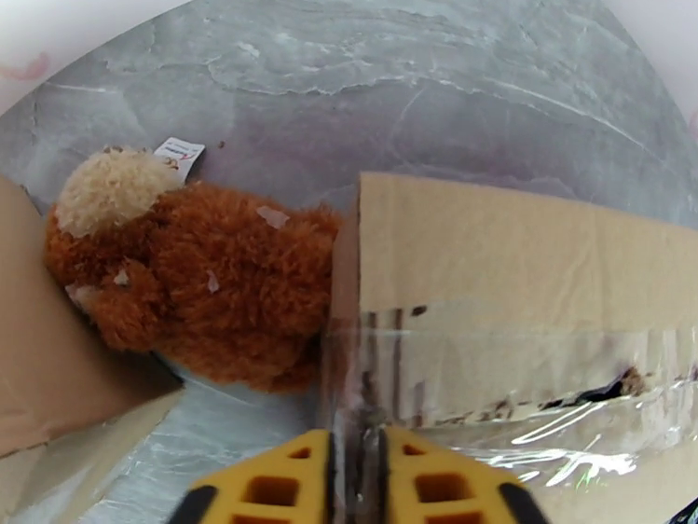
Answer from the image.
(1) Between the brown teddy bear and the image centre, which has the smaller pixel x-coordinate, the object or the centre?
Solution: the object
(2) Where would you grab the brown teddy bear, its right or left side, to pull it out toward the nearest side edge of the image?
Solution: left
